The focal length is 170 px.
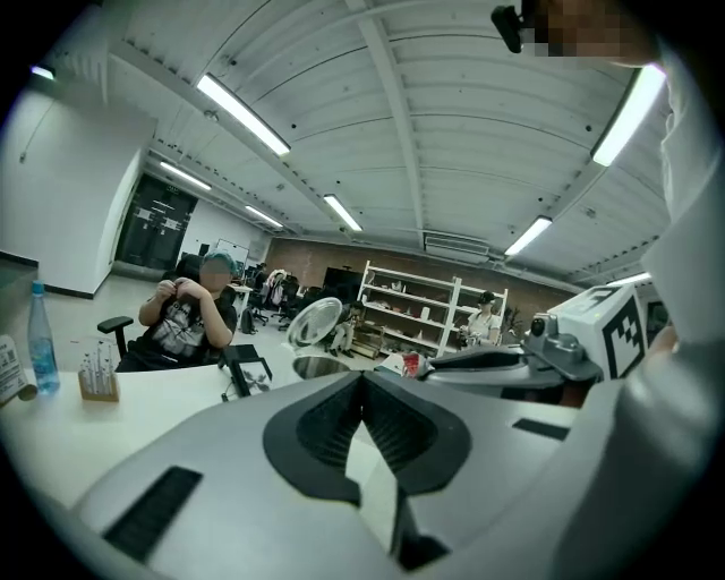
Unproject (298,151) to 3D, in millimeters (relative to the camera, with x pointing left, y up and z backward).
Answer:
(900, 1979, -1972)

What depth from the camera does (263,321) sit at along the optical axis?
11.303 feet

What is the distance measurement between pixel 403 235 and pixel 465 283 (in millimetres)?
1863

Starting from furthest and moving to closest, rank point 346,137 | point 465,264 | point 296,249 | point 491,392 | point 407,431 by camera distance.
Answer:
point 296,249, point 465,264, point 346,137, point 491,392, point 407,431

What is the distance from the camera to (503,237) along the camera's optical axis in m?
2.619

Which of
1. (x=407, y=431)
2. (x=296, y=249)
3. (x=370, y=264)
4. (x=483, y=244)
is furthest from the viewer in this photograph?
(x=296, y=249)

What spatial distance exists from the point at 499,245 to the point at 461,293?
1.320 meters

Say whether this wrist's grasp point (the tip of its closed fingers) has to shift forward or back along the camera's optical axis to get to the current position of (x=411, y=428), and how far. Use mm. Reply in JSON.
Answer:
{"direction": "back", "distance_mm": 48}

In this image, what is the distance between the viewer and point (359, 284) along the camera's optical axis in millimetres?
4194

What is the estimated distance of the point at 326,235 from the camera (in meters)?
4.860

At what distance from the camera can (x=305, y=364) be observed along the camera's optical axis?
1.076ft

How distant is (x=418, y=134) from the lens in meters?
1.368

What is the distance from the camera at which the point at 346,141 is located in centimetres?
169.5

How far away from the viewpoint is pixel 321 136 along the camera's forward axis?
5.467ft

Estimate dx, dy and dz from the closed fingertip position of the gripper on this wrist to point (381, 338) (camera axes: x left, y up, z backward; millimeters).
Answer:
(-405, -975, -3385)

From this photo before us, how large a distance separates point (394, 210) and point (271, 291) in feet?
10.006

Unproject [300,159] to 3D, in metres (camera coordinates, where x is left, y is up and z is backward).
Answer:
(0.917, 1.972, -2.140)

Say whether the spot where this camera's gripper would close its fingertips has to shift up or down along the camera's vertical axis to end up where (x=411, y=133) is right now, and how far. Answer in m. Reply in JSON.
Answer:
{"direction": "up", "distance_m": 1.601}

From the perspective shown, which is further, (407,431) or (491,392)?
(491,392)

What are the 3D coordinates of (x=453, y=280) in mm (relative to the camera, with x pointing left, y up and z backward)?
(-1852, 179, -3190)

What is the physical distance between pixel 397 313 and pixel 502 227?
8.484 feet

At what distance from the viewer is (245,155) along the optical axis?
2103 mm

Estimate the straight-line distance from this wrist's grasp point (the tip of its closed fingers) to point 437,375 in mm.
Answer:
53

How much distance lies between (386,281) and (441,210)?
82.52 inches

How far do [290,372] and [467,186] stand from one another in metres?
2.682

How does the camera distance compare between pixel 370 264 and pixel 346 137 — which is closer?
pixel 346 137

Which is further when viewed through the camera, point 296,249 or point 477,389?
point 296,249
